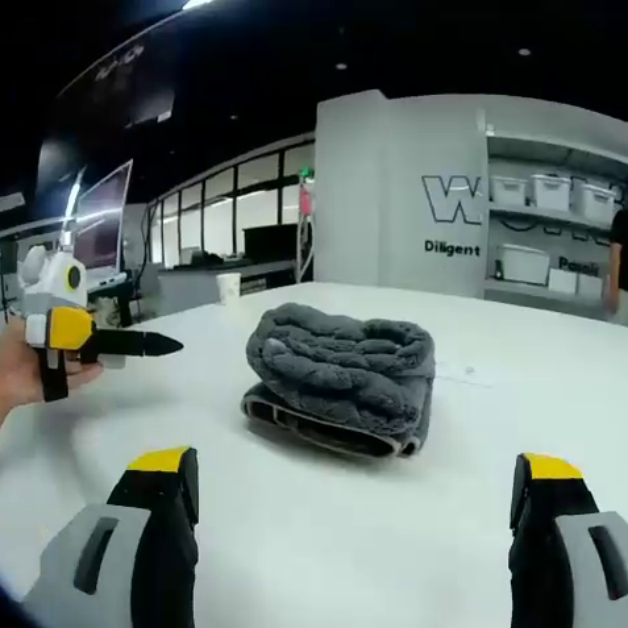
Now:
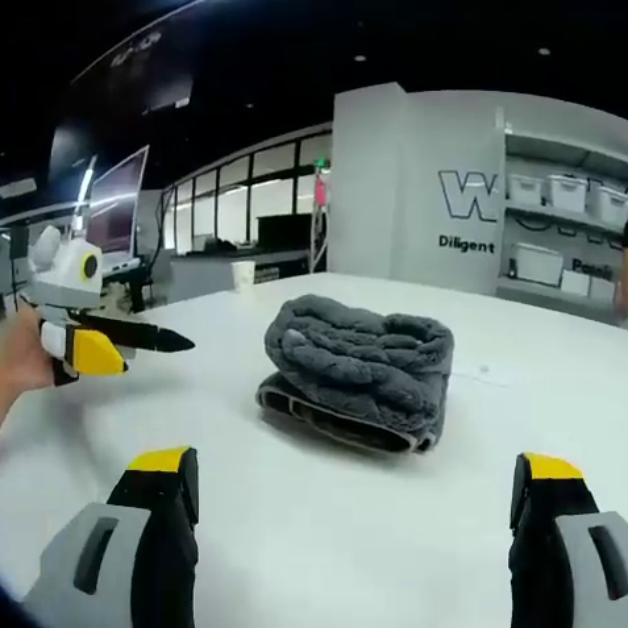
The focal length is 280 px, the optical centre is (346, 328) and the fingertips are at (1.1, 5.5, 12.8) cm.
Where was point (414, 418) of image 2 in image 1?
[395, 422]
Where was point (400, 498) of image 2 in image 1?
[387, 502]
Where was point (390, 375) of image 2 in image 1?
[370, 380]
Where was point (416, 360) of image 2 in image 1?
[395, 364]
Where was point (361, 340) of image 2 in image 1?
[341, 346]
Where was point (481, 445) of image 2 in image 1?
[469, 447]
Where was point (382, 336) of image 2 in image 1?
[361, 342]
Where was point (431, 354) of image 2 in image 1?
[410, 358]
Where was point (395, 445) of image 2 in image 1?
[379, 450]
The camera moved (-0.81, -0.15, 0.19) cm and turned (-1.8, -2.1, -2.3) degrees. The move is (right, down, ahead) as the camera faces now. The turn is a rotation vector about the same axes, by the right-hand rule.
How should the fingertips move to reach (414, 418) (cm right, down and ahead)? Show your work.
Match in image 1: (395, 422)
Lens distortion: too large to triangulate
Depth by eye: about 17.8 cm
Right of the camera: about 4.5 cm
Down from the camera: about 6.0 cm
Offset = (right, down, depth) - fingertips = (4.5, 6.0, 17.8) - (1.1, 5.5, 12.8) = (3.4, 0.5, 5.0) cm
Would the fingertips close on that exact spot? no
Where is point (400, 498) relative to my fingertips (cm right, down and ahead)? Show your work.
Match in image 1: (387, 502)
Lens distortion: too large to triangulate
Depth by eye: about 16.1 cm
Right of the camera: about 3.6 cm
Down from the camera: about 11.4 cm
Offset = (right, down, depth) - fingertips = (3.6, 11.4, 16.1) - (1.1, 5.5, 12.8) = (2.5, 5.9, 3.3) cm
Would the fingertips close on that exact spot? no
